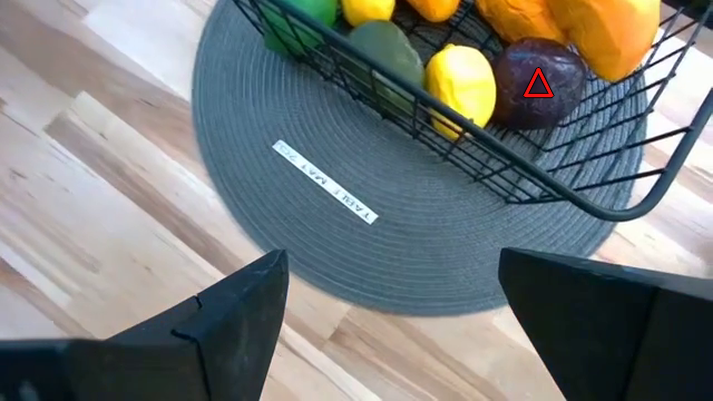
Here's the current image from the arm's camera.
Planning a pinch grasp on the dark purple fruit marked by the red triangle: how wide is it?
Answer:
I'd estimate 60 mm.
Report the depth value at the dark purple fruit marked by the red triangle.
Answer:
240 mm.
